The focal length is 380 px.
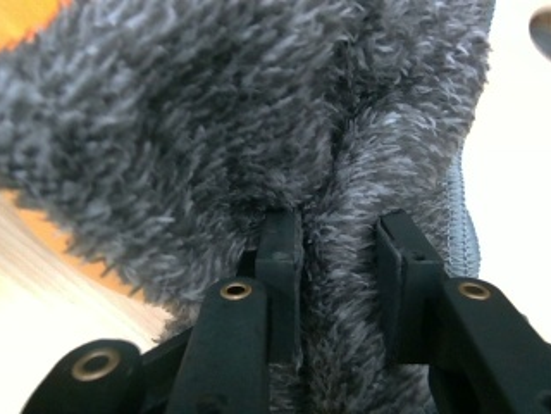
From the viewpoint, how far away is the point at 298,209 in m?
0.099

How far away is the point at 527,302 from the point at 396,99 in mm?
157

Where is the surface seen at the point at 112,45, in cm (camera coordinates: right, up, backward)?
(-3.0, 2.9, -7.0)

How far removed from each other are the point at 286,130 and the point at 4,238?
0.158 m

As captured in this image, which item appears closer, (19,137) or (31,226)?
(19,137)

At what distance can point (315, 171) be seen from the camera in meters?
0.094

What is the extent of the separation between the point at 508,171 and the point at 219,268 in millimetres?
194

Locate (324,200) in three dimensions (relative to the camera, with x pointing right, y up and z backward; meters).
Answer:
(0.013, 0.002, -0.097)

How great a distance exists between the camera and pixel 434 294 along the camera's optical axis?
7.3 cm

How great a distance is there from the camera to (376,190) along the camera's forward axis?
0.301 feet

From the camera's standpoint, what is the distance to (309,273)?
3.69 inches

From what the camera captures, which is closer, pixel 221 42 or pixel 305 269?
pixel 221 42

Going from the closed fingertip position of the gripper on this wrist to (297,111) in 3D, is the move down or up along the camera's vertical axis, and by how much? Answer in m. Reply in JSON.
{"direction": "up", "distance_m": 0.028}

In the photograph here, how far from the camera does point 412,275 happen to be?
0.073 metres

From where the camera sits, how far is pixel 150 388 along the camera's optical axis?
0.064m

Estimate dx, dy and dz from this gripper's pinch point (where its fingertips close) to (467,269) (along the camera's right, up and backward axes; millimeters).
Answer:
(46, -14, -6)

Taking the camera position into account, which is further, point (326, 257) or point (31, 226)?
point (31, 226)

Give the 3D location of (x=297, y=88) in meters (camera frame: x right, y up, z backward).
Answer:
(0.005, 0.026, -0.083)

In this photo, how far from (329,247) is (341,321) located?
18mm

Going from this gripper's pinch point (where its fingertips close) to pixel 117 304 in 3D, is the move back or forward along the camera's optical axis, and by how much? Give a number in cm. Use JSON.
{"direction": "forward", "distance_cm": 6.1}

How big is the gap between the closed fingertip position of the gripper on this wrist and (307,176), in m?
0.024

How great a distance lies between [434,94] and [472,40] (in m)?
0.018

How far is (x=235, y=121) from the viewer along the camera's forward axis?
3.32 inches

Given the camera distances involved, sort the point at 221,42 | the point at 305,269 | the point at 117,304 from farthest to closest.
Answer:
the point at 117,304 → the point at 305,269 → the point at 221,42

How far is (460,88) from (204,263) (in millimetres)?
79

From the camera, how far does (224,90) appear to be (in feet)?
0.263

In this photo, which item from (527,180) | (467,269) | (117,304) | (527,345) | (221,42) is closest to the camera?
(527,345)
